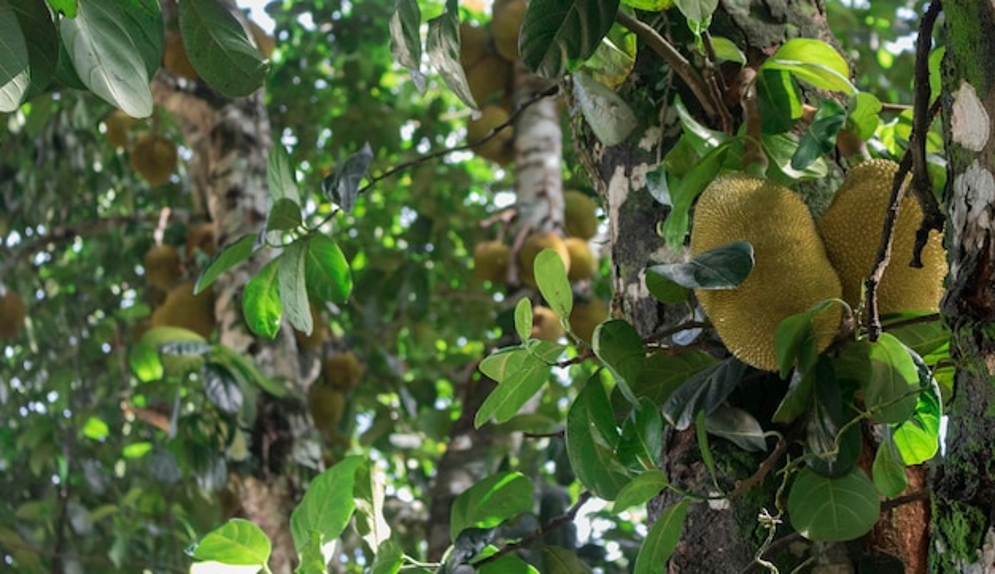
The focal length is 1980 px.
(1) What is the longest dimension of the green leaf at (595, 442)?
1) 38 centimetres
2) 19 centimetres
Solution: 2
(2) What's the 3D distance the jackfruit at (773, 267) to the green leaf at (595, 442)?
1) 22 centimetres
2) 42 centimetres
Solution: 2
(3) Longest visible extent of the jackfruit at (773, 267)?
1) 30 centimetres
2) 17 centimetres
Solution: 1
(4) How wide does the hand have to open to take the green leaf at (595, 442)?
1) 8 centimetres
2) 16 centimetres
3) 4 centimetres
4) 2 centimetres
Solution: 1
(5) 40 centimetres wide hole, the jackfruit at (773, 267) pass or not
1) No
2) Yes
Solution: 2
